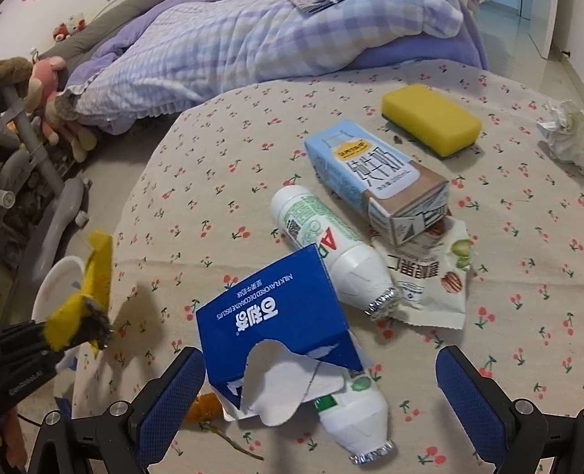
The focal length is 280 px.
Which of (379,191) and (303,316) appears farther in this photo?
(379,191)

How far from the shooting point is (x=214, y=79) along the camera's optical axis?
48.4cm

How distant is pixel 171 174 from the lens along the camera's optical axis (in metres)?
0.326

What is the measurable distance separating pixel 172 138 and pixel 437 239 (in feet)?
1.309

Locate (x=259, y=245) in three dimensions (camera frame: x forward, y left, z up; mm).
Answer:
(226, 27, -7)

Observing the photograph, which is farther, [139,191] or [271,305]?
[139,191]

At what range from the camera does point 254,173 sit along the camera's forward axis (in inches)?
10.78

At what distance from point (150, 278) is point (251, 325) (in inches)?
6.44

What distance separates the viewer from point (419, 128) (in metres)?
0.218

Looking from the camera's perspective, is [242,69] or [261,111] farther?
[242,69]

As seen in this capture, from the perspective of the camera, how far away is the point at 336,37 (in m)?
0.287

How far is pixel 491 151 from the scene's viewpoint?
8.60 inches

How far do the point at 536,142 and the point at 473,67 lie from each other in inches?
5.39

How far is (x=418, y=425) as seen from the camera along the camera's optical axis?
4.90 inches

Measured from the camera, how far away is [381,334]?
0.162 m

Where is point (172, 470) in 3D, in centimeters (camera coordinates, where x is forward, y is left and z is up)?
(14.2, 10.0, -17.1)

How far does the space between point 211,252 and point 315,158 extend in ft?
0.386

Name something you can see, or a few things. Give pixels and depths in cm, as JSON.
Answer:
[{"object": "torn blue cardboard biscuit box", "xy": [274, 327], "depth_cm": 12.5}]
